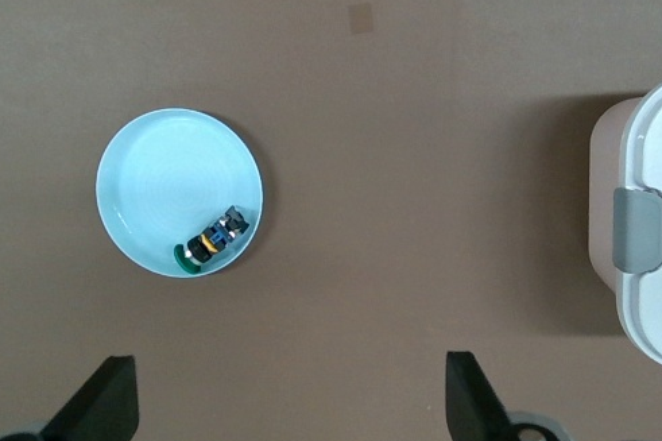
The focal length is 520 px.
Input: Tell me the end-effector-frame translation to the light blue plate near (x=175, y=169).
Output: 6.2 in to the left, 0.8 in up, 16.4 in forward
